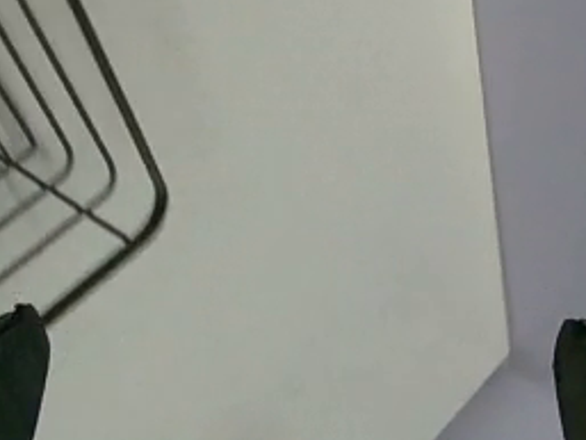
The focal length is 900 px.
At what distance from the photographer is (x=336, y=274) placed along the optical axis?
2.547 ft

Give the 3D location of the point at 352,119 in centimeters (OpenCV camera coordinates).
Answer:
(4.7, -7.9, 70.5)

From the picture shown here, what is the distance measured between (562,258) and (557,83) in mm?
230

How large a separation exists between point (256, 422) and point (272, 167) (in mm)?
248

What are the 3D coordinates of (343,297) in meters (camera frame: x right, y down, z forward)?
(0.045, 0.069, 0.800)

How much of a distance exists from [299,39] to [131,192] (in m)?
0.162

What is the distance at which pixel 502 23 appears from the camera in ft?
2.458

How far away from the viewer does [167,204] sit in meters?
0.605

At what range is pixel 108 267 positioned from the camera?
1.935ft

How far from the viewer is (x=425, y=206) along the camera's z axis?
2.744 feet

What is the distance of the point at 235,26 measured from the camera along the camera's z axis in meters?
0.582

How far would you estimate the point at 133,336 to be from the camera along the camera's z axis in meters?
0.633

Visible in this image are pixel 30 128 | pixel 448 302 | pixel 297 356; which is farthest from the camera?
pixel 448 302

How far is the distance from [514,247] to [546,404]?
0.266m

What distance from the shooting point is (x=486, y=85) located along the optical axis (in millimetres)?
816

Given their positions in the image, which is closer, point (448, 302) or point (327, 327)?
point (327, 327)

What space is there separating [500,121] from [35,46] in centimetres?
48.5

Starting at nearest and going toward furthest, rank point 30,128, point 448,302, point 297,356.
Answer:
1. point 30,128
2. point 297,356
3. point 448,302

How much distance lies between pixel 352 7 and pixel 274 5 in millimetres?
78

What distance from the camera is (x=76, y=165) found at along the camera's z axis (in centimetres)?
53.9

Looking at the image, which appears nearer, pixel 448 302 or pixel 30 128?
pixel 30 128

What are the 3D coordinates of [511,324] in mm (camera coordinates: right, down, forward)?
(267, 128, 1075)
